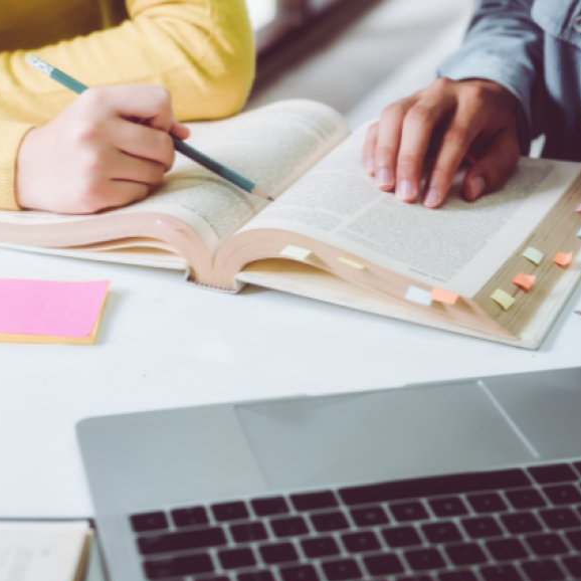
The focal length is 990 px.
length of the pencil at (177, 141) (m) ... 0.183
length of the laptop trackpad at (379, 436) (m) ... 0.125
length of the laptop key at (433, 486) (m) ... 0.085
the pencil at (177, 141)_width (m) ... 0.007
the laptop trackpad at (379, 436) z distance from camera (m) ... 0.476
estimated 3D distance, the laptop key at (433, 486) to the pencil at (177, 141) (m) ... 0.302
the pink sticky note pad at (37, 307) depth (m) ... 0.569
